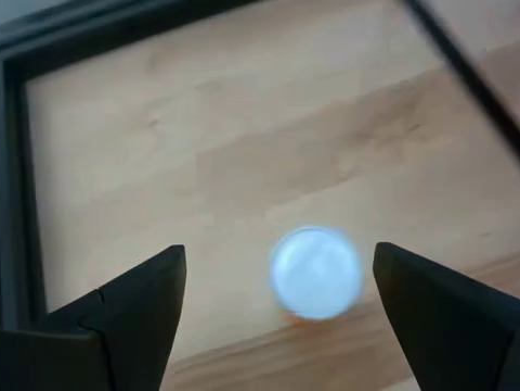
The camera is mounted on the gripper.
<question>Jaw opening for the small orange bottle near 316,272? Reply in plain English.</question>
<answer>Maybe 2.6 cm.</answer>
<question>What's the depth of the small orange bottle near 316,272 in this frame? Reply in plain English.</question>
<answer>Looks like 9.9 cm.</answer>
